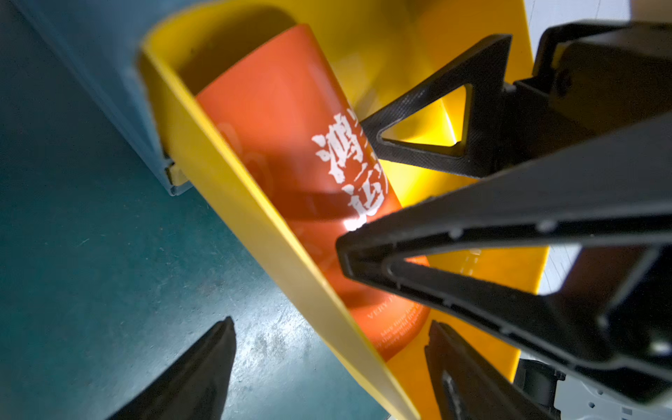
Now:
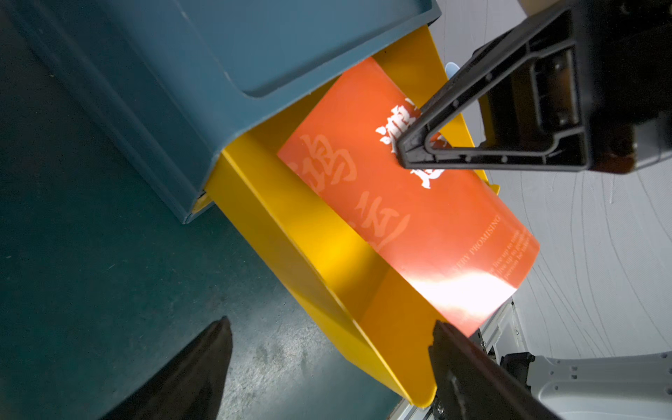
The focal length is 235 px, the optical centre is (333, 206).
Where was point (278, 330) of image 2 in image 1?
[279, 320]
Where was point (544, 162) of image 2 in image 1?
moved
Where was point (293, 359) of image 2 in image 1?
[295, 351]
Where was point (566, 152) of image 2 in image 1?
moved
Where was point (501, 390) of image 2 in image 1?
on the gripper
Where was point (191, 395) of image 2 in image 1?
on the gripper
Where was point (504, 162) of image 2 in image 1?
moved
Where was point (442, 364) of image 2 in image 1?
on the gripper
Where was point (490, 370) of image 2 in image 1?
on the gripper
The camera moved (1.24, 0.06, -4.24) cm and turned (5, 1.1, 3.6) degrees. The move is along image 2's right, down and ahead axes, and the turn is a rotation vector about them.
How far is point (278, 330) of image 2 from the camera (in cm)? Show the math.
In image 1: (279, 320)
Lens distortion: small, but non-square pixels can throw off triangulation
Depth ~ 28.7 cm
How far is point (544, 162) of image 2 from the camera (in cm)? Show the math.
In image 1: it moved, so can't triangulate
Depth ~ 10.5 cm
